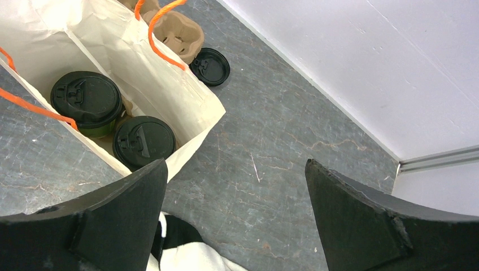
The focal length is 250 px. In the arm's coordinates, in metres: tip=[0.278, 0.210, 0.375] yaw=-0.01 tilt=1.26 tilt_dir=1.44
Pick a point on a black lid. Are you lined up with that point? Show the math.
Black lid: at (85, 97)
Spot straight below the gripper: (171, 206)
Error right in the picture: about -0.146 m
Error up in the picture: about 0.135 m
Picture right, in the arm's axes = (cos(yaw), sin(yaw)) = (cos(-0.01), sin(-0.01)) = (1.000, -0.010)
Picture up, in the arm's axes = (-sin(yaw), cos(yaw)) = (0.010, 1.000)
Move = error right * picture right + error up * picture up = -0.146 * (1.000, -0.010) + 0.135 * (0.010, 1.000) = (-0.145, 0.136) m
Goal = tip + move = (0.278, 0.210) + (-0.145, 0.136) = (0.133, 0.346) m
Length of the move = sqrt((-0.145)^2 + 0.136^2) = 0.199 m
Lined up (within 0.02 m)? 0.199 >= 0.02, so no
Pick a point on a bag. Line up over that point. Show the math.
Bag: at (65, 36)
Spot straight below the gripper: (171, 206)
Error right in the picture: about -0.163 m
Error up in the picture: about 0.175 m
Picture right, in the arm's axes = (cos(yaw), sin(yaw)) = (cos(-0.01), sin(-0.01)) = (1.000, -0.010)
Picture up, in the arm's axes = (-sin(yaw), cos(yaw)) = (0.010, 1.000)
Move = error right * picture right + error up * picture up = -0.163 * (1.000, -0.010) + 0.175 * (0.010, 1.000) = (-0.161, 0.177) m
Goal = tip + move = (0.278, 0.210) + (-0.161, 0.177) = (0.117, 0.387) m
Length of the move = sqrt((-0.161)^2 + 0.177^2) = 0.239 m
Lined up to begin with (within 0.02 m)? 0.239 >= 0.02, so no
